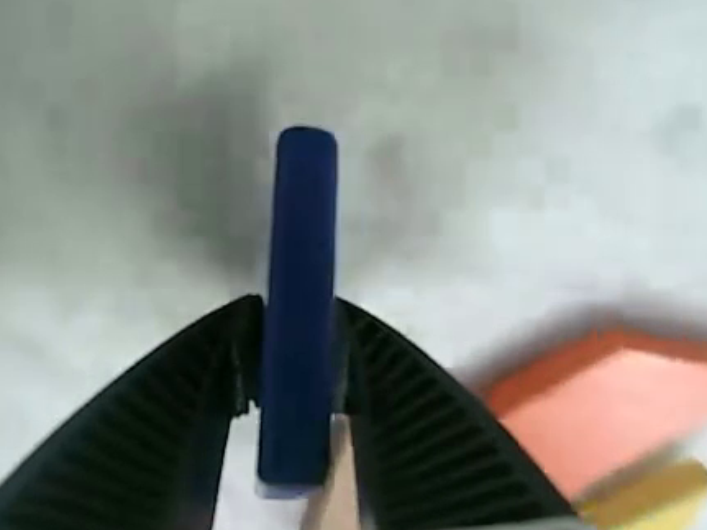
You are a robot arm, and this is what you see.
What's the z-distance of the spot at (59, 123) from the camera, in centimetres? The camera is separated from the spot at (59, 123) by 10.8 centimetres.
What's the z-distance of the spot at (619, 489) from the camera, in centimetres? The camera is separated from the spot at (619, 489) by 15.0 centimetres.
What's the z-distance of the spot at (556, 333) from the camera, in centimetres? The camera is separated from the spot at (556, 333) by 13.7 centimetres.
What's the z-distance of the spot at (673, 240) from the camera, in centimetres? The camera is separated from the spot at (673, 240) by 13.3 centimetres.
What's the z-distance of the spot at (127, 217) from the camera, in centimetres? The camera is separated from the spot at (127, 217) by 11.5 centimetres.
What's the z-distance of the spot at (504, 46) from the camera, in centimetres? The camera is separated from the spot at (504, 46) by 11.3 centimetres.
